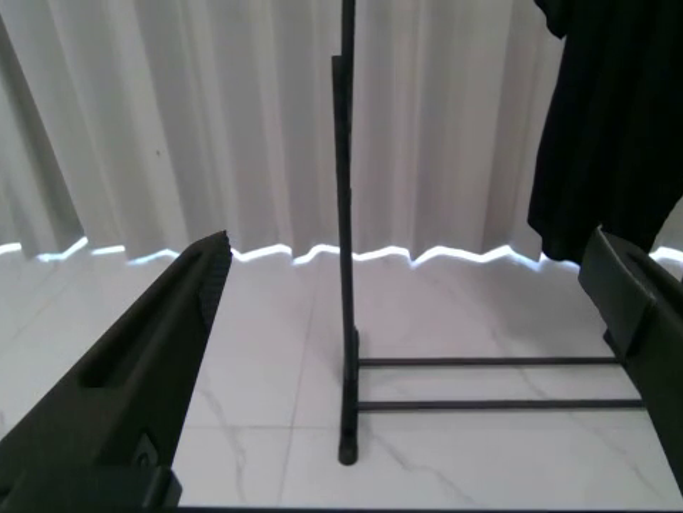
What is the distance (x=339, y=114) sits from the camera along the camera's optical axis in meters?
0.760

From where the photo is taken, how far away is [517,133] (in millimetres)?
1371

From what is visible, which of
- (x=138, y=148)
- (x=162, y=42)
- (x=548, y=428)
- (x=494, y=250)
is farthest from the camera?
(x=494, y=250)

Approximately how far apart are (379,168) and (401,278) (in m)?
0.354

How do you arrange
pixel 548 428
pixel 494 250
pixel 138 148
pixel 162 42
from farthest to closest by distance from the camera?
pixel 494 250 > pixel 138 148 > pixel 162 42 > pixel 548 428

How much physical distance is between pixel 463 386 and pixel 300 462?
427mm

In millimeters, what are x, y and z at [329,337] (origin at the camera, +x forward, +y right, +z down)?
(1270, -31, 222)

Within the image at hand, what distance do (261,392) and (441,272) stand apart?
70.5cm

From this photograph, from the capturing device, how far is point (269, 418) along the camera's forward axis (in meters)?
1.049

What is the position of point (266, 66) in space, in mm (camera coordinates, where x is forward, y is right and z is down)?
(1267, -202, -518)

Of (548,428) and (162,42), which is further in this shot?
(162,42)

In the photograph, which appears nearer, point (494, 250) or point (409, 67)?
point (409, 67)

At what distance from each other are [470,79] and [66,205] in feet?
4.458

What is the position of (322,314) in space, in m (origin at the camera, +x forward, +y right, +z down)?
(1.348, -0.054, 0.169)

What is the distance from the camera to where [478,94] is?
129.7cm

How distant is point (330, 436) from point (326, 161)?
0.797 metres

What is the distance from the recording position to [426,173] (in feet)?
4.651

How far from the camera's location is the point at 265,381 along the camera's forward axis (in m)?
1.142

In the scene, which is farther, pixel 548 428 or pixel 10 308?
pixel 10 308

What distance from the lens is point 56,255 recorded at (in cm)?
159.7

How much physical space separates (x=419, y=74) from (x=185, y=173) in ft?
2.464

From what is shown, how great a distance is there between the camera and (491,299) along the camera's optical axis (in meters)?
1.386

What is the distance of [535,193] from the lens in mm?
954
